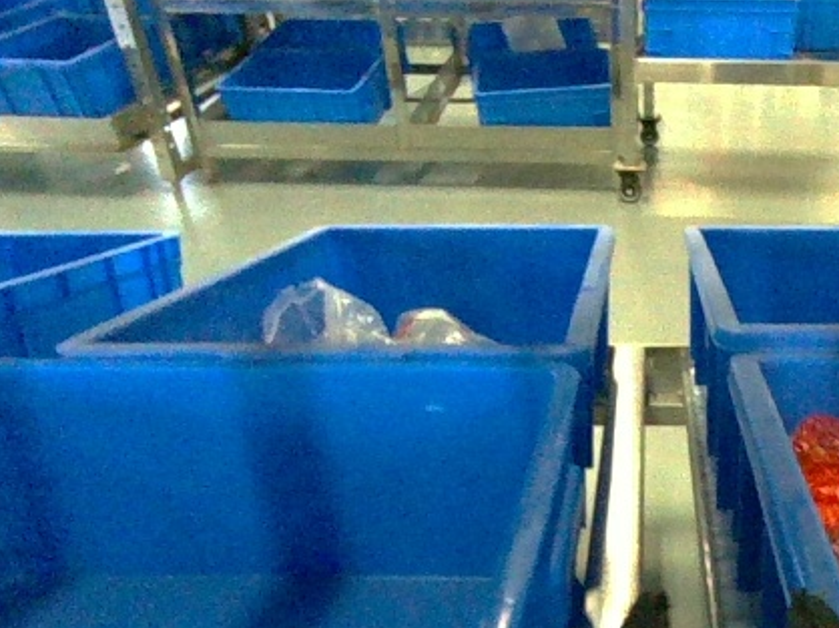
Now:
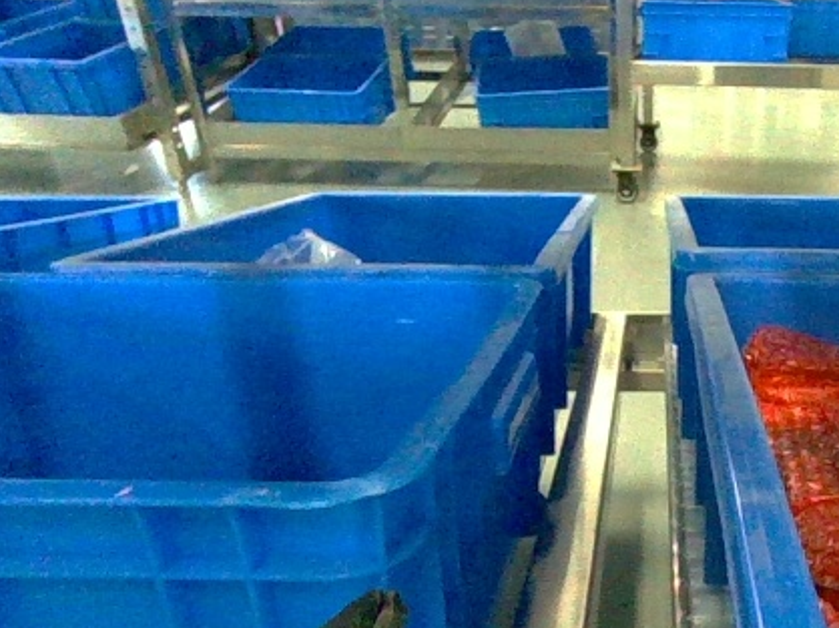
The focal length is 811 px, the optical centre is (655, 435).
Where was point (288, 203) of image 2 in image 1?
[295, 242]
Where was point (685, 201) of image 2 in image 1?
[706, 236]
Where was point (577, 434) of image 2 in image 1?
[606, 498]
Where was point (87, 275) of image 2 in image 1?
[95, 361]
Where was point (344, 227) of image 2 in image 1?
[353, 265]
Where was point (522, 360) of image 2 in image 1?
[568, 476]
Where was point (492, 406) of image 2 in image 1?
[549, 555]
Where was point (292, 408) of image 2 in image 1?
[314, 494]
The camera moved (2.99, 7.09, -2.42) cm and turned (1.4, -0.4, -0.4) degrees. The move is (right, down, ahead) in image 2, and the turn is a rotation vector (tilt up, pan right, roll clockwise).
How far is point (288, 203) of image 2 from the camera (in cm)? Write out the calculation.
Match in image 1: (295, 242)
Lens distortion: small
Corrected for the turn = (295, 242) rotated by (-1.4, 0.4, 0.4) degrees = (305, 261)
Shift in y = 261 - 203 = 58 px
Pixels from centre = 261 - 435 = -174 px
Depth = (focal length * move down - pixels from centre * move ahead) / shift = (811 * 7.09 - (-174) * (-2.42)) / 58 = (5749.99 - 421.08) / 58 = 5328.91 / 58 = 91.9 cm
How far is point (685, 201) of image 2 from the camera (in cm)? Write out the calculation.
Match in image 1: (706, 236)
Lens distortion: small
Corrected for the turn = (706, 236) rotated by (-1.4, 0.4, 0.4) degrees = (713, 257)
Shift in y = 257 - 201 = 56 px
Pixels from centre = 257 - 435 = -178 px
Depth = (focal length * move down - pixels from centre * move ahead) / shift = (811 * 7.09 - (-178) * (-2.42)) / 56 = (5749.99 - 430.76) / 56 = 5319.23 / 56 = 95.0 cm
